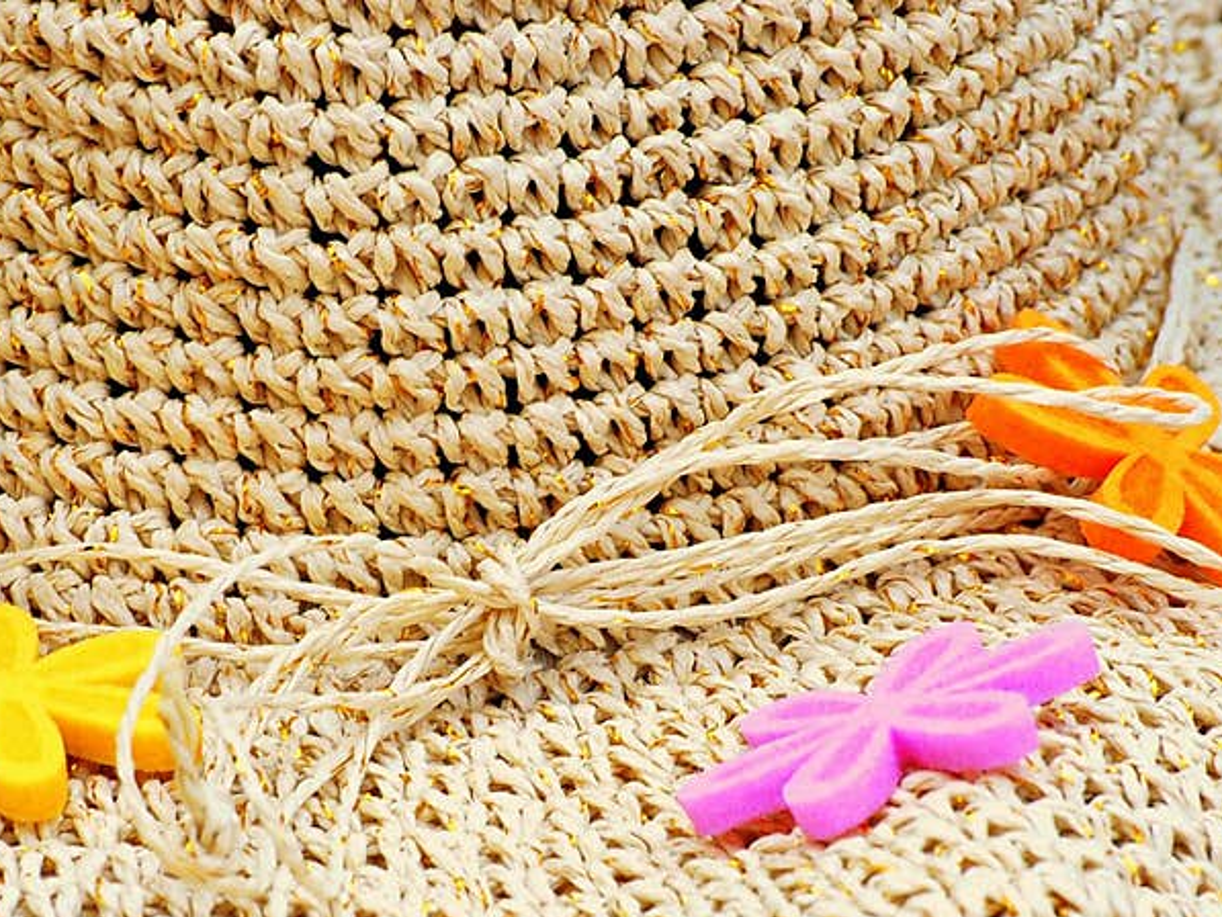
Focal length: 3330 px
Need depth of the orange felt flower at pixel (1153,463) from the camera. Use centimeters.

35.5 centimeters

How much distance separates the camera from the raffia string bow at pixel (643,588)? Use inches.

13.7 inches

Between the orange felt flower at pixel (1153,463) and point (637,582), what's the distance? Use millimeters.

58 millimeters

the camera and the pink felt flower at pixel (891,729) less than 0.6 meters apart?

yep

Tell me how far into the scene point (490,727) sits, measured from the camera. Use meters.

0.346 meters

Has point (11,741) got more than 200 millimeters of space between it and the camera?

yep

